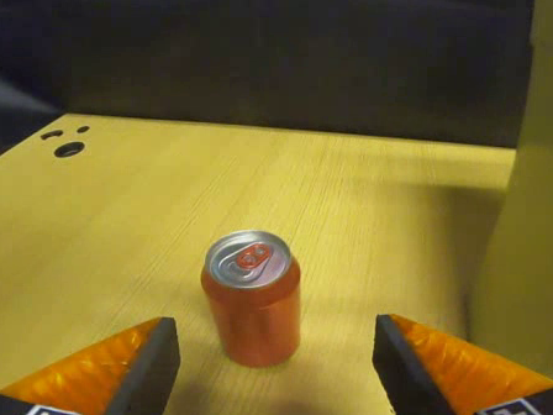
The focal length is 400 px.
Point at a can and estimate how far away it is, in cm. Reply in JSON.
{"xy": [251, 298], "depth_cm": 22.4}
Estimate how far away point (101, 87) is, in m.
0.638
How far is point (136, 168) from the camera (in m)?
0.567
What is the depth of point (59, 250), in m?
0.407
